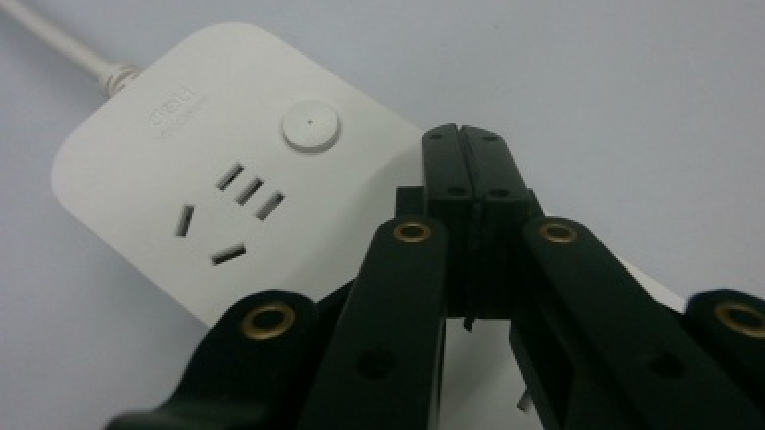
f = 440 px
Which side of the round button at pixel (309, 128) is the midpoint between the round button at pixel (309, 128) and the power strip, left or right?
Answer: left
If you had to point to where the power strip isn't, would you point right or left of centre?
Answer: right
